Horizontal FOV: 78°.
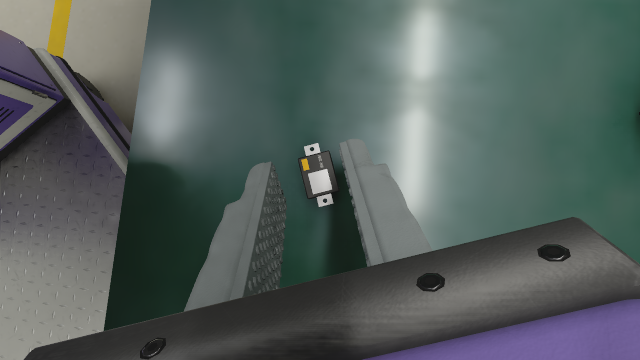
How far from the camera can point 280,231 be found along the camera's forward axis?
0.16 metres

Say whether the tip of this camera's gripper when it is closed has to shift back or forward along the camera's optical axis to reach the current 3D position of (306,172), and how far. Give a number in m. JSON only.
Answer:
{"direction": "forward", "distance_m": 0.028}

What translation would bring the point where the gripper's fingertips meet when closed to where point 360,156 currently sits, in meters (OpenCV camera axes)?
(0.020, -0.007, -0.029)

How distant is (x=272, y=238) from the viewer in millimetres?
142

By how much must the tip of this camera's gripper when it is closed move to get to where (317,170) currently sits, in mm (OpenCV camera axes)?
(2, -3, 27)

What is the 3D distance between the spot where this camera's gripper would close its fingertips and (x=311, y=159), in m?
0.03

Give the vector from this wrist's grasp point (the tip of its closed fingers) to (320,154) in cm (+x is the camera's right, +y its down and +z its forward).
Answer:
(0.4, -1.1, 2.8)

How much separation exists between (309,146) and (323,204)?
3.3cm

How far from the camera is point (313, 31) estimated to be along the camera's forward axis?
0.740 feet

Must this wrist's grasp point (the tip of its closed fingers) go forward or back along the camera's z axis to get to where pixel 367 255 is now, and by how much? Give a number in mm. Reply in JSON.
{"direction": "back", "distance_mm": 80}

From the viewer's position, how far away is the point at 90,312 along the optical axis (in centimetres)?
81.3

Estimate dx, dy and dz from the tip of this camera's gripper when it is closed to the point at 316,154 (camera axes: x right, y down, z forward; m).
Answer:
(0.002, -0.011, 0.028)

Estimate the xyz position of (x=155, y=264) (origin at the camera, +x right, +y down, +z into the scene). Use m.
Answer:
(-0.093, 0.048, 0.222)

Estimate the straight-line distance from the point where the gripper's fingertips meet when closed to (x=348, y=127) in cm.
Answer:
4.7

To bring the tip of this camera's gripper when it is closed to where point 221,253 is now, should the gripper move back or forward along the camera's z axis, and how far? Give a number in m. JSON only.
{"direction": "back", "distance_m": 0.069}

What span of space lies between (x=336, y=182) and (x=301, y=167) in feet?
0.07

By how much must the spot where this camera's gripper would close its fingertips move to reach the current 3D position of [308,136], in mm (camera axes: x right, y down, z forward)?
(-3, -22, 35)

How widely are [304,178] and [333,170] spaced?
1.6cm

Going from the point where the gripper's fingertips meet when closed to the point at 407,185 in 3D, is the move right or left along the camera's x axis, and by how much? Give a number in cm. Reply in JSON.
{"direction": "right", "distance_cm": 5.1}

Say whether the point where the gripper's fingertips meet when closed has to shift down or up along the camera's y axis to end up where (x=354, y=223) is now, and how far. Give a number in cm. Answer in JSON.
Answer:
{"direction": "down", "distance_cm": 2.6}
